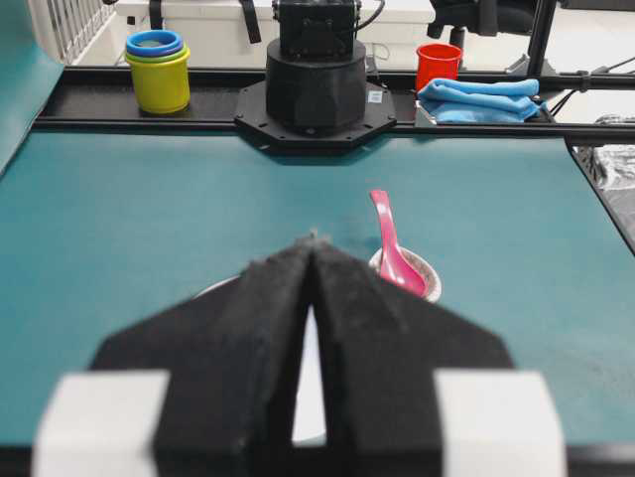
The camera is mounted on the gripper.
point [572, 341] to point [33, 360] dist (centimeters): 34.2
point [572, 341] or point [28, 132] in front: point [572, 341]
point [168, 106] z-depth (centimeters): 66.6
range to point [27, 41] (centimeters): 67.0
point [33, 360] or point [72, 209] farther away: point [72, 209]
